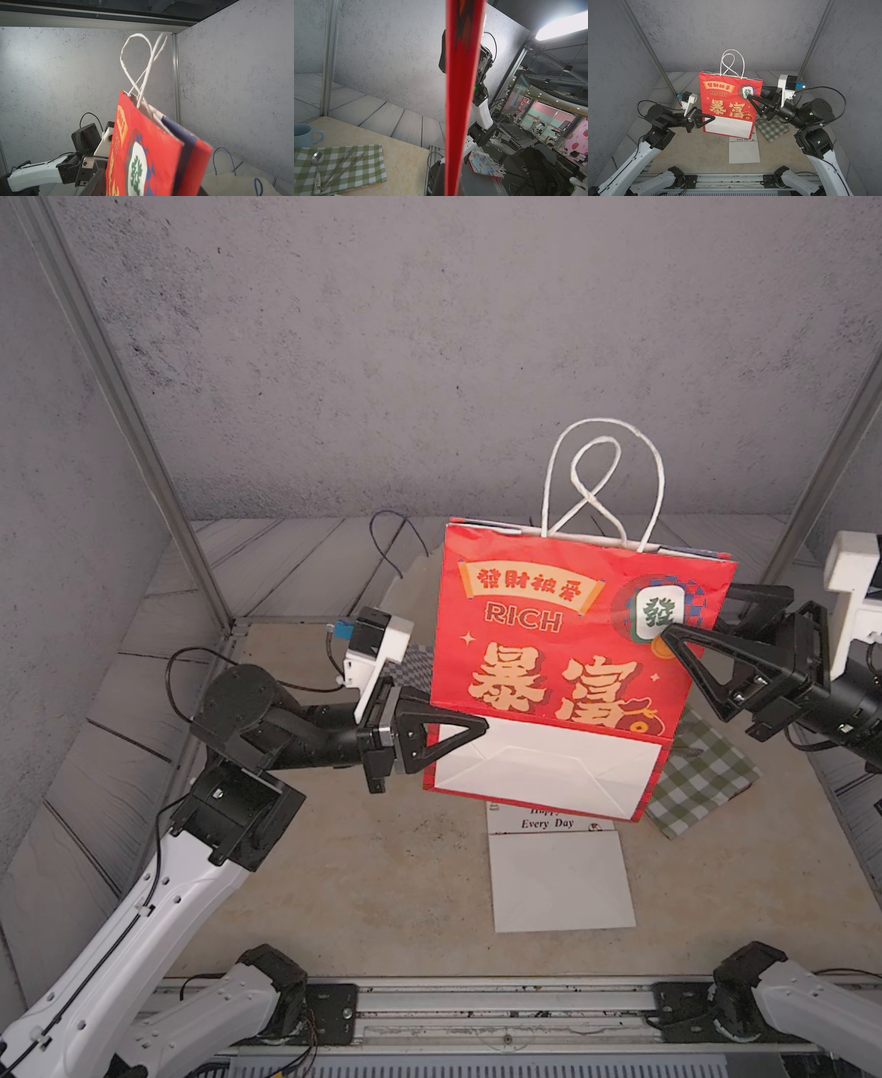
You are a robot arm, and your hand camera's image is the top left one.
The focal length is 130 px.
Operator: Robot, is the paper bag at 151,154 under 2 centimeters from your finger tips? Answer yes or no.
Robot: No
